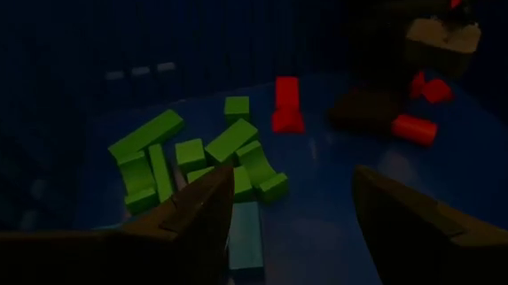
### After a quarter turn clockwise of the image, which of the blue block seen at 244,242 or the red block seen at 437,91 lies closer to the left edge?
The blue block.

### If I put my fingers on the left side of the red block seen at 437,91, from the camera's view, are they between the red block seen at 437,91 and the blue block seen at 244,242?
Yes.

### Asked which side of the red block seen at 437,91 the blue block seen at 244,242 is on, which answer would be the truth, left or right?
Left.

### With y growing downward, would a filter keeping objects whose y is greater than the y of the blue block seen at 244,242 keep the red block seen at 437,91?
No.

